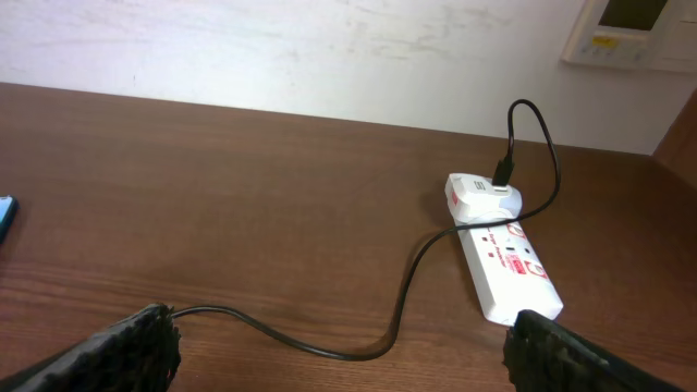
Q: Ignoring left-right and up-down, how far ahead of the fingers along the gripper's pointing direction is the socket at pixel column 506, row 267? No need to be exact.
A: 8 in
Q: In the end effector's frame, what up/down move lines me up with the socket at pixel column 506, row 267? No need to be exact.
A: down: 5 in
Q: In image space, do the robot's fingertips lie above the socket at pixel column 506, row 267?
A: no
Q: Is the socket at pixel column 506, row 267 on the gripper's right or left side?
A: right
